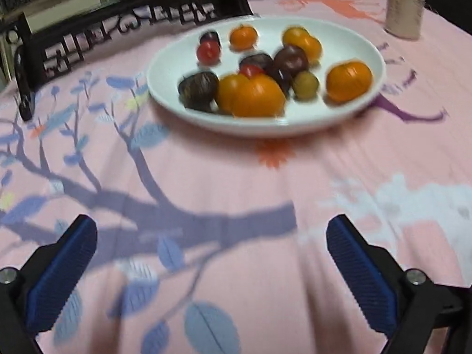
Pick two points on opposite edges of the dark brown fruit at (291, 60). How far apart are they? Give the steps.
True size ~ 3.3 cm
Edge pixels: (278, 51), (306, 70)
Size in pixels = sqrt((306 - 278)**2 + (70 - 51)**2) = 34 px
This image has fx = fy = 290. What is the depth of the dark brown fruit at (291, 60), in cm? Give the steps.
Distance = focal length * true size / size in pixels = 290 * 3.3 / 34 = 28.1 cm
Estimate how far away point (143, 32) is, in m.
0.435
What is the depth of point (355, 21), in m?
0.425
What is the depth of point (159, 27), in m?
0.442
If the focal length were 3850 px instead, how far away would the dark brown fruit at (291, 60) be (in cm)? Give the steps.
Distance = focal length * true size / size in pixels = 3850 * 3.3 / 34 = 373.7 cm
